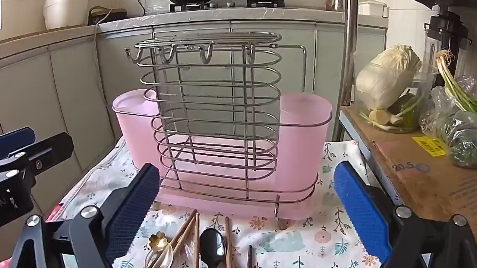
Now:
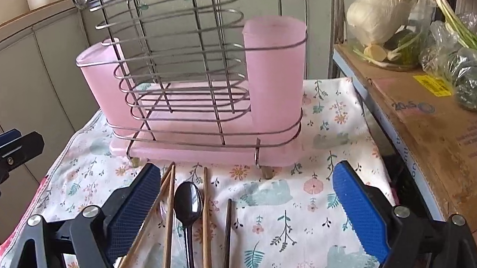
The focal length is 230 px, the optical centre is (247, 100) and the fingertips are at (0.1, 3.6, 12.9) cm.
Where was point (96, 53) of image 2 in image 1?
[131, 100]
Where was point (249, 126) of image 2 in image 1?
[271, 185]
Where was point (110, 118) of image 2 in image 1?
[136, 161]
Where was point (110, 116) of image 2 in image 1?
[137, 160]
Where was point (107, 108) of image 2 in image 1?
[136, 153]
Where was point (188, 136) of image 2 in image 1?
[214, 189]
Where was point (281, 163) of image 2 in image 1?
[295, 216]
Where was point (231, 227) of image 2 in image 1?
out of view
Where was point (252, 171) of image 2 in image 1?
[269, 222]
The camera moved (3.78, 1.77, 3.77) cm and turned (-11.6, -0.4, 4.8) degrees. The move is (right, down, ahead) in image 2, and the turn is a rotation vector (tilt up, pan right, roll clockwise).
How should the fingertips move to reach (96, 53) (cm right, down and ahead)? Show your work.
Match in image 1: (131, 100)
Lens distortion: too large to triangulate
Estimated depth: about 23.8 cm
Right of the camera: about -19.0 cm
Down from the camera: about -5.9 cm
Offset = (right, down, depth) - fingertips = (-19.0, -5.9, 23.8) - (0.1, 3.6, 12.9) = (-19.1, -9.5, 10.9) cm
Between the fingers? no
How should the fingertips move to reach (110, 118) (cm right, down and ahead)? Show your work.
Match in image 1: (136, 161)
Lens distortion: too large to triangulate
Estimated depth: about 27.2 cm
Right of the camera: about -18.7 cm
Down from the camera: about 2.4 cm
Offset = (right, down, depth) - fingertips = (-18.7, 2.4, 27.2) - (0.1, 3.6, 12.9) = (-18.8, -1.2, 14.3) cm
Between the fingers? no
